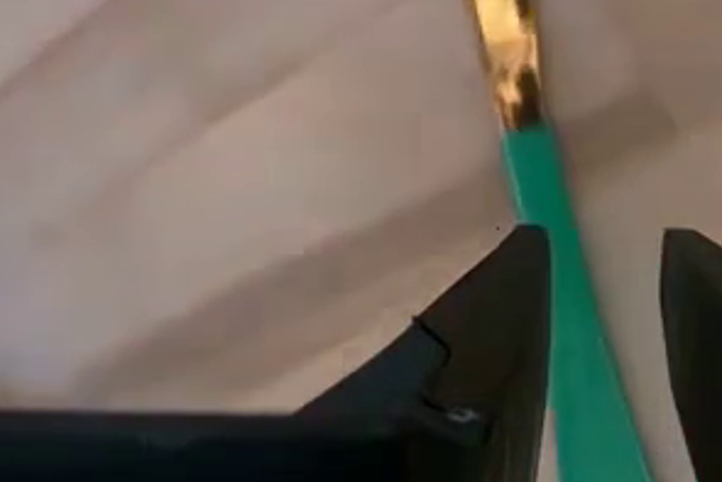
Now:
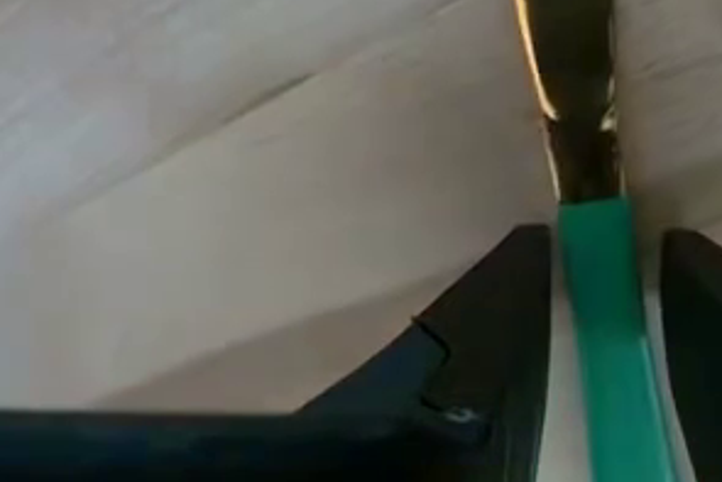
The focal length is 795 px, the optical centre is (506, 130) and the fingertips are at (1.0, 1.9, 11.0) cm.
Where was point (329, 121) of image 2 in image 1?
[323, 90]
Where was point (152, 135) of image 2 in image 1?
[194, 116]
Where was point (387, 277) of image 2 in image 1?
[371, 207]
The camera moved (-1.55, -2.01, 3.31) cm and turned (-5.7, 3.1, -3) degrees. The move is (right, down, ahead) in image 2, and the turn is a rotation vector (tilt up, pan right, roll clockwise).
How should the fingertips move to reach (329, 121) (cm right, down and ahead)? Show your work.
In image 1: (323, 90)
Lens distortion: small
With the camera's turn undone = (323, 90) rotated by (5.7, -3.1, 3) degrees = (279, -2)
Parallax in y = -2 - 121 = -123 px
Pixels from centre = -2 - 130 = -132 px
Depth = (focal length * move down - pixels from centre * move ahead) / parallax = (795 * (-2.01) - (-132) * 3.31) / (-123) = (-1597.95 - (-436.92)) / (-123) = -1161.03 / (-123) = 9.4 cm
Right of the camera = (x - centre x) * depth / focal length = (329 - 506) * 9.4 / 795 = -2.1 cm
Down from the camera = (y - centre y) * depth / focal length = (121 - 130) * 9.4 / 795 = -0.1 cm
Offset = (right, down, depth) - fingertips = (-2.1, -0.1, 9.4) - (1.0, 1.9, 11.0) = (-3.1, -2.0, -1.6) cm
Would the fingertips close on that exact spot? no
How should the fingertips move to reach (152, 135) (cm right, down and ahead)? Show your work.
In image 1: (194, 116)
Lens distortion: small
With the camera's turn undone = (194, 116) rotated by (5.7, -3.1, 3) degrees = (144, 17)
Parallax in y = 17 - 135 = -118 px
Pixels from centre = 17 - 130 = -113 px
Depth = (focal length * move down - pixels from centre * move ahead) / parallax = (795 * (-2.01) - (-113) * 3.31) / (-118) = (-1597.95 - (-374.03)) / (-118) = -1223.92 / (-118) = 10.4 cm
Right of the camera = (x - centre x) * depth / focal length = (152 - 506) * 10.4 / 795 = -4.6 cm
Down from the camera = (y - centre y) * depth / focal length = (135 - 130) * 10.4 / 795 = 0.1 cm
Offset = (right, down, depth) - fingertips = (-4.6, 0.1, 10.4) - (1.0, 1.9, 11.0) = (-5.6, -1.8, -0.6) cm
Would the fingertips close on that exact spot? no
